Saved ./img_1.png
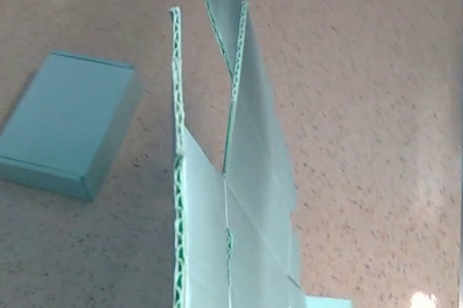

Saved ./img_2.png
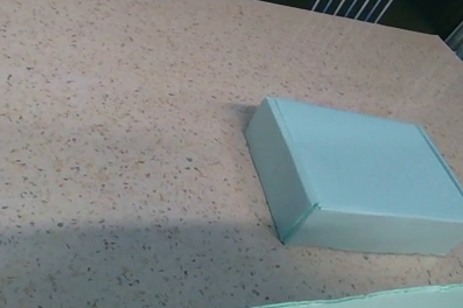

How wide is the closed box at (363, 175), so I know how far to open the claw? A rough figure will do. It measures about 159mm.
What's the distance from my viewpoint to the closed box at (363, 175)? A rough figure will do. About 312mm.
